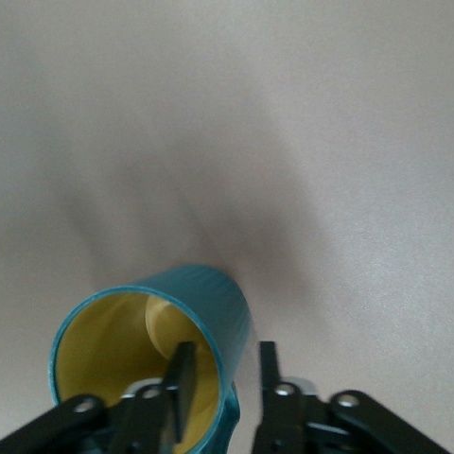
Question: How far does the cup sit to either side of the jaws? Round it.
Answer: Left: 0.06 m.

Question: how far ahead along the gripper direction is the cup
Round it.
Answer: 0.04 m.

